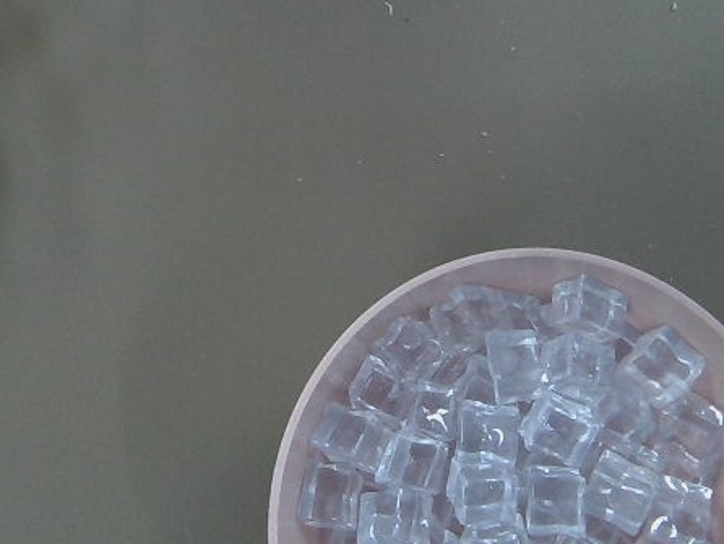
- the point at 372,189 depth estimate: 15.3 inches
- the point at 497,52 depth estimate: 15.7 inches
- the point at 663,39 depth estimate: 15.8 inches
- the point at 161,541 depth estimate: 14.4 inches
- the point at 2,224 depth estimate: 15.1 inches
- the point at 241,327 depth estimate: 14.9 inches
